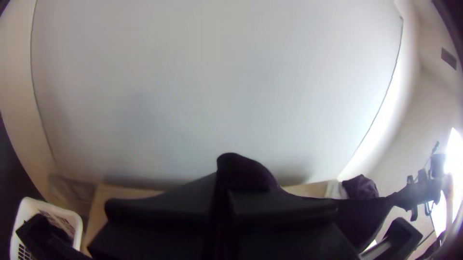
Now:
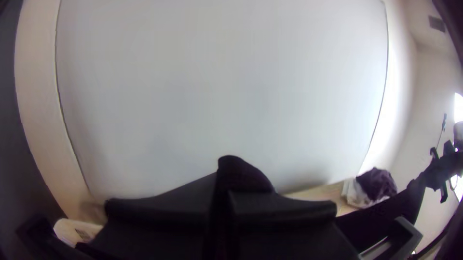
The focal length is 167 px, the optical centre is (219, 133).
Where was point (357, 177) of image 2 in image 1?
[343, 182]
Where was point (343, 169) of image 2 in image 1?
[326, 168]
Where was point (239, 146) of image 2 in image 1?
[224, 129]
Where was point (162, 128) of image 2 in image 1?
[136, 97]
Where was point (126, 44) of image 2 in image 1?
out of view
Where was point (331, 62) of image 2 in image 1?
[342, 58]
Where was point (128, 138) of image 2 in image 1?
[97, 106]
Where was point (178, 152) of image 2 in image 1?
[152, 127]
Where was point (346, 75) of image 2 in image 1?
[353, 75]
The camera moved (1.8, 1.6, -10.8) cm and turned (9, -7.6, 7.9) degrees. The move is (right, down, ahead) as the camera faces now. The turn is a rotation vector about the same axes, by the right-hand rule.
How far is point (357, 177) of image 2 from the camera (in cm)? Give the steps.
Same point in image 1: (343, 182)
Lens distortion: too large to triangulate
Depth by eye: about 61.5 cm
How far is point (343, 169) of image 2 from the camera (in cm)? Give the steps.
Same point in image 1: (326, 168)
Lens distortion: too large to triangulate
Depth by eye: about 87.9 cm
